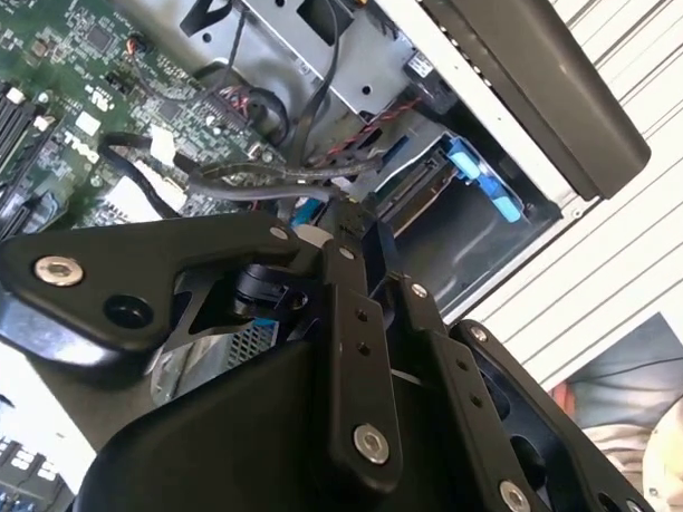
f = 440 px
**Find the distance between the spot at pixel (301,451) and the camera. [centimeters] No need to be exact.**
~7 centimeters

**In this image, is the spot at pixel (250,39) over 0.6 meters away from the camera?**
no

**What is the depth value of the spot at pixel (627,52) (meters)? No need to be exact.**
~0.34 meters

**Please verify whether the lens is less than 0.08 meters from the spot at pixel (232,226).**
no

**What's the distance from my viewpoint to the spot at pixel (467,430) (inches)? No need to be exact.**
~3 inches

